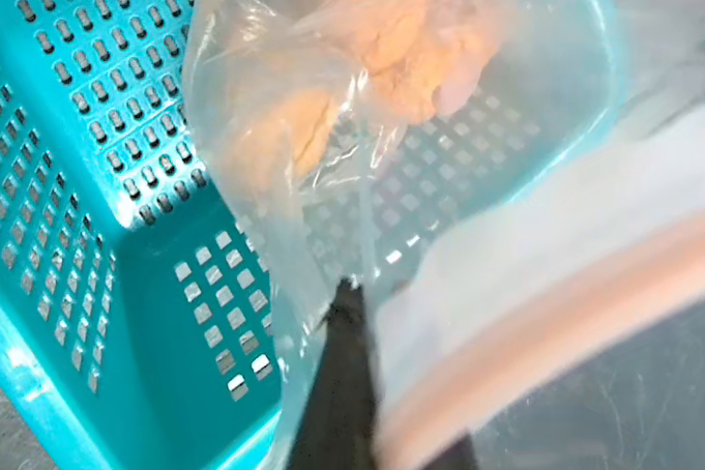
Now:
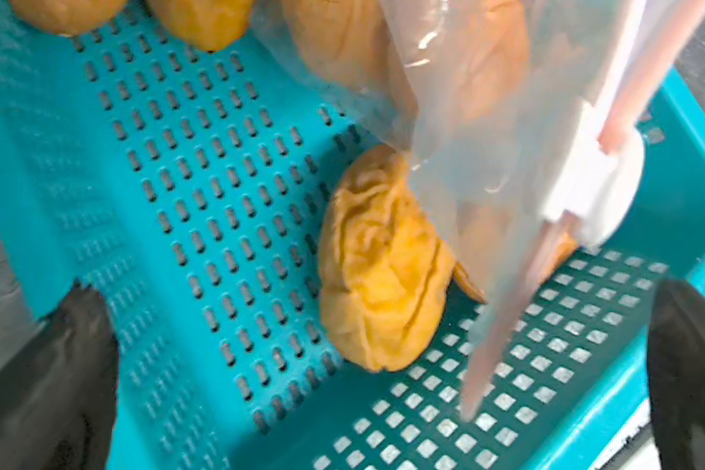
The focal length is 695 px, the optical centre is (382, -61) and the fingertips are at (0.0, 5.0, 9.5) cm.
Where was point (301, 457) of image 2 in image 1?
[184, 246]
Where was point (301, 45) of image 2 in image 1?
out of view
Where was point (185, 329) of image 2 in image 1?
[71, 142]
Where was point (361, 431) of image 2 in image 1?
[241, 228]
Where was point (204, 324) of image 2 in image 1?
[90, 136]
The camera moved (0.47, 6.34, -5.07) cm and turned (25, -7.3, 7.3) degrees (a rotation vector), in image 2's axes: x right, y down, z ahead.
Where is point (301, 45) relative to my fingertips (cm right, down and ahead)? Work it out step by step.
In image 1: out of view, so can't triangulate
Depth by eye ≈ 31.5 cm
Right of the camera ≈ -3.7 cm
Down from the camera ≈ 4.5 cm
From the fingertips = (right, down, depth) - fingertips = (-3.7, 4.5, 31.5) - (0.0, 5.0, 9.5) = (-3.7, -0.5, 22.0) cm
Between the fingers? no
